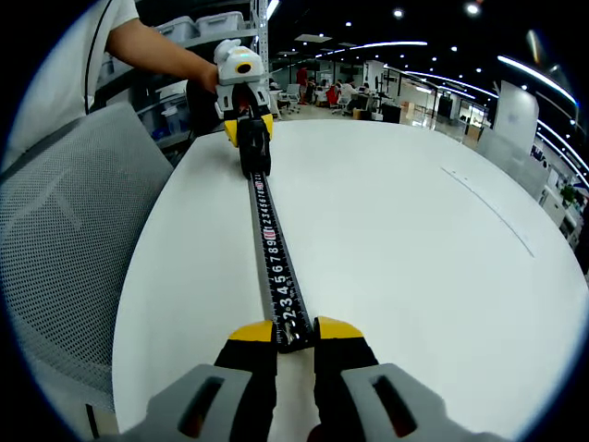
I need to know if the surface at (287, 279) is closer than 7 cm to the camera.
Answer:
no
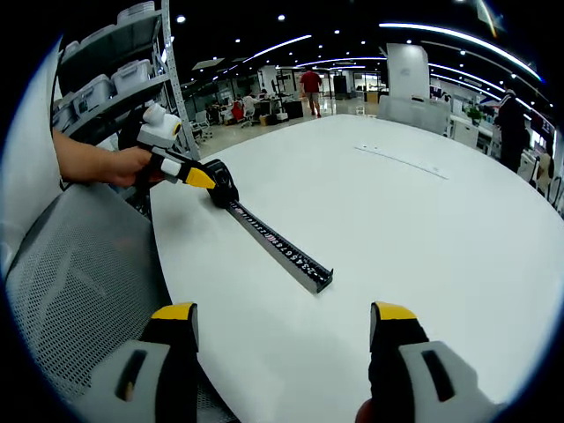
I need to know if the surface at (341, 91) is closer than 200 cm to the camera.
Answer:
no
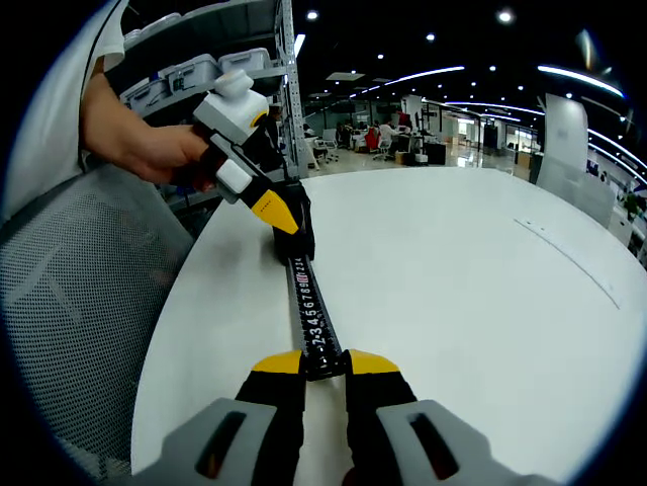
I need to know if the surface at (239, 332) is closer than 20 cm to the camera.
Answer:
yes
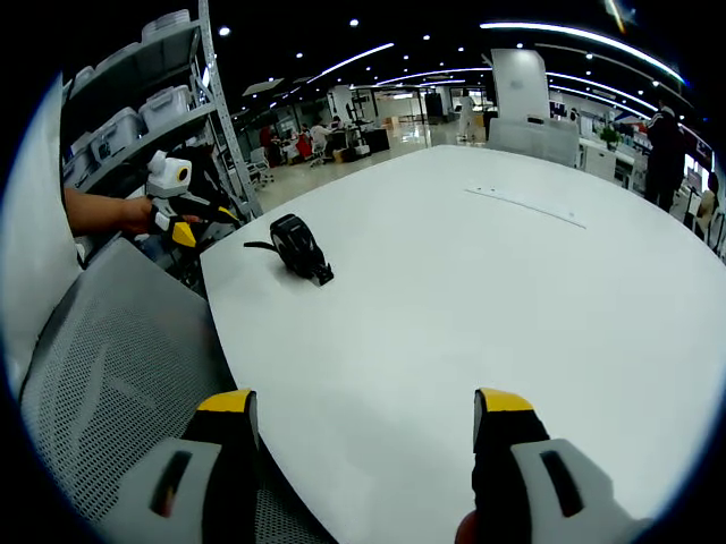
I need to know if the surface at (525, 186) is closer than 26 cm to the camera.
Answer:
no
